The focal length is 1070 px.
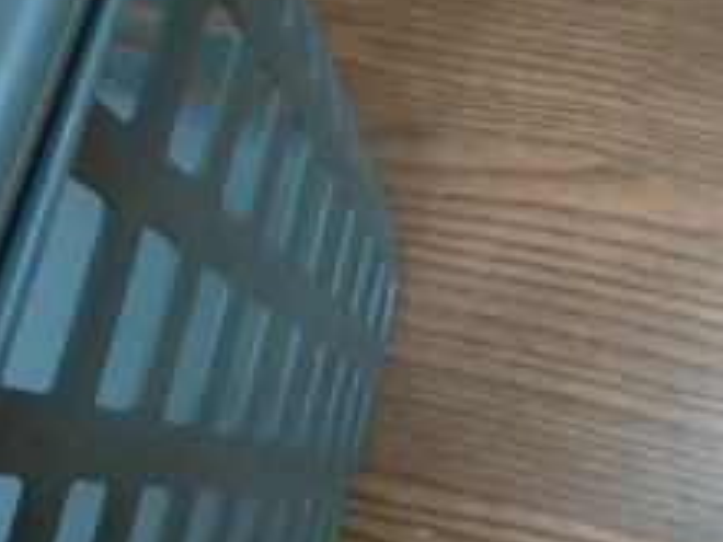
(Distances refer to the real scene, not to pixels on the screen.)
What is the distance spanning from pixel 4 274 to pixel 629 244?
0.286 meters

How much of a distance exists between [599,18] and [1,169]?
1.046 feet

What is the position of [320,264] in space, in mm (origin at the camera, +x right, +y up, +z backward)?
(-8, 1, -259)

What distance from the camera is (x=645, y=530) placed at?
13.14 inches

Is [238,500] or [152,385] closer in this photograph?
[152,385]

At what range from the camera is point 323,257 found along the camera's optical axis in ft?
0.858

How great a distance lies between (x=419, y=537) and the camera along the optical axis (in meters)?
0.354

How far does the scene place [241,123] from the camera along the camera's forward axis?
0.197m

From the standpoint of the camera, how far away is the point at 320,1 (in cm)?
41.3

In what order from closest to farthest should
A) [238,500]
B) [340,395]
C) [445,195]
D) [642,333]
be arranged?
[238,500], [340,395], [642,333], [445,195]

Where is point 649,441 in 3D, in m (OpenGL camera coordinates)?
(0.094, -0.056, -0.340)

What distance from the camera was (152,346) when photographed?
0.560 feet

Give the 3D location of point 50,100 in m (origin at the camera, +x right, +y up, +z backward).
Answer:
(-0.025, 0.014, -0.099)

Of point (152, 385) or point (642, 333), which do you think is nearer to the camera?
point (152, 385)

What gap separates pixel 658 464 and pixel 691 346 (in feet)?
0.135

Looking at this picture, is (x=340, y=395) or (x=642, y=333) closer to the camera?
(x=340, y=395)

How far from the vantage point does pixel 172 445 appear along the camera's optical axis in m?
0.186

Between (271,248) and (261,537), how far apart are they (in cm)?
7.5

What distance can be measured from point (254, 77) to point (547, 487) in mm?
199

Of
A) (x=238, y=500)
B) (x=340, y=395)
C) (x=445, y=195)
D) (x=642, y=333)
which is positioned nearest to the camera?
(x=238, y=500)

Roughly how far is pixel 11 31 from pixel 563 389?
279 millimetres

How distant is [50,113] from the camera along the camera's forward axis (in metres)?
0.101

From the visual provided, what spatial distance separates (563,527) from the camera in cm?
34.1
